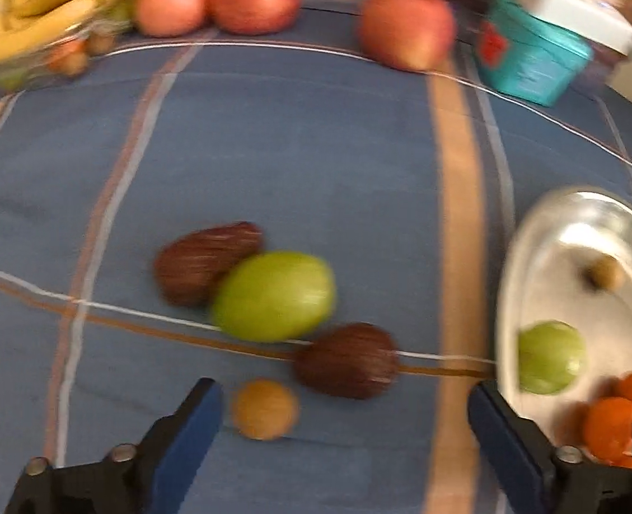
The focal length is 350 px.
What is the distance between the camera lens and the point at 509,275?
140mm

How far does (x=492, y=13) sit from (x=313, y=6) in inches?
6.47

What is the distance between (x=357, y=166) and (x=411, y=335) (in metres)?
0.097

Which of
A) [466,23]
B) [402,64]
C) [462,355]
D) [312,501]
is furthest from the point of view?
[466,23]

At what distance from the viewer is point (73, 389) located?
0.434ft

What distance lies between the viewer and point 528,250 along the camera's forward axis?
148mm

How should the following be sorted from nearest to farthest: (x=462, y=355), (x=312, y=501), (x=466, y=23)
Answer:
(x=312, y=501) → (x=462, y=355) → (x=466, y=23)

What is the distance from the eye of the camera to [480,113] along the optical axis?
0.219m

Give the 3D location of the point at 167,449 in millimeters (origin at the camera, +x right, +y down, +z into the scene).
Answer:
(-36, 45, 67)

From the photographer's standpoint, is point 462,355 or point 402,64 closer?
point 462,355

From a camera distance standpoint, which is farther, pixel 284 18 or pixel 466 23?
pixel 466 23

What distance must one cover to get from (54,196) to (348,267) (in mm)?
191

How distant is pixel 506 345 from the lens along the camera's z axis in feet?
0.415

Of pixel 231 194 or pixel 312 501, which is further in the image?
pixel 231 194

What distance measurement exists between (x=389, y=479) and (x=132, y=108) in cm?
27.0

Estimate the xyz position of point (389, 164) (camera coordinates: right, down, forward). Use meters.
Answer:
(0.041, -0.053, 0.189)

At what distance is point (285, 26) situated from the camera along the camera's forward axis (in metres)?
0.242

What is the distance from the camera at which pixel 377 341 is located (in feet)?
0.422

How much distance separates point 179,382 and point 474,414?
0.403 feet

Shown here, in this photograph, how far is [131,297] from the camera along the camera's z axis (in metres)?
0.154

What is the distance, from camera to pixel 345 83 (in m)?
0.216

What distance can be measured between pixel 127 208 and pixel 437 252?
172 millimetres

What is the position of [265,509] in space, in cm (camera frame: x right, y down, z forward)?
(-2.5, 11.0, 12.0)
